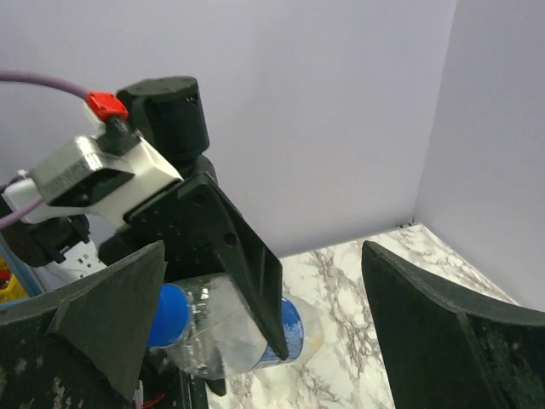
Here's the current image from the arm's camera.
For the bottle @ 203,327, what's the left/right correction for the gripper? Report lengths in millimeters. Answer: left: 36
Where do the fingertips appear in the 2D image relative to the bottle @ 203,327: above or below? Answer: above
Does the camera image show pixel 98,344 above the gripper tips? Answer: no
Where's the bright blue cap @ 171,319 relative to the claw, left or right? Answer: left
